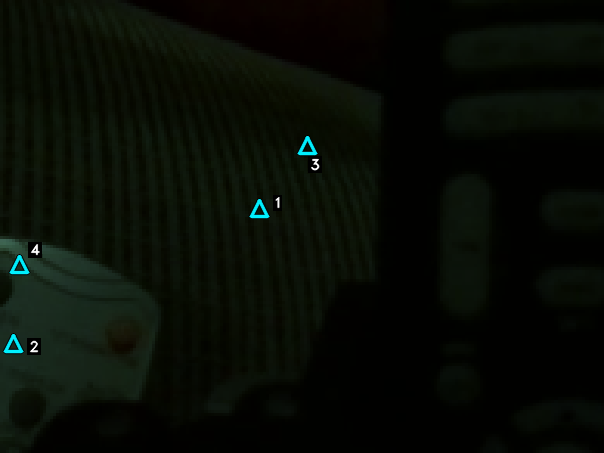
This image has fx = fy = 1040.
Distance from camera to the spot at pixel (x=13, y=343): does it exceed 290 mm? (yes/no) no
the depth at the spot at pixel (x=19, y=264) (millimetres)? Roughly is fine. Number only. 223
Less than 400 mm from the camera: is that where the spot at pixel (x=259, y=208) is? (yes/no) yes
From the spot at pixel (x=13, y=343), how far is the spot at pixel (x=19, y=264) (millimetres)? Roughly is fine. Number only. 17
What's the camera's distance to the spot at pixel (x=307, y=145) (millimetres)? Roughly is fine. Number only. 314
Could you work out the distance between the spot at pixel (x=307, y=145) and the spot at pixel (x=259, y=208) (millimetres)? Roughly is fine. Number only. 35
